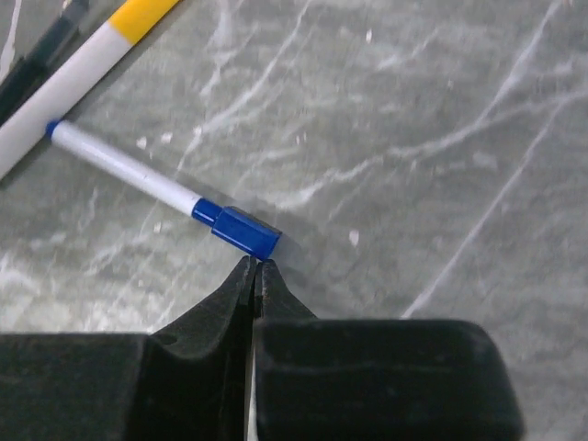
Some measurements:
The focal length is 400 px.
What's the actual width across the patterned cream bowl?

I can't spot any patterned cream bowl.

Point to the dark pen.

(16, 87)

